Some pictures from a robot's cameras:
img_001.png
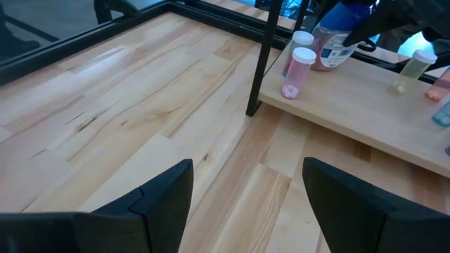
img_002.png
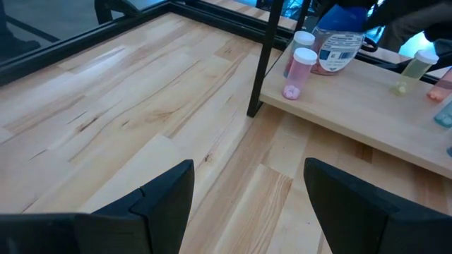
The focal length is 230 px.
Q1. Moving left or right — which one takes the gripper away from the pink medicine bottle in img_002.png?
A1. Left

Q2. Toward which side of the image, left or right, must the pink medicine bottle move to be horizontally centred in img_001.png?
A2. Left

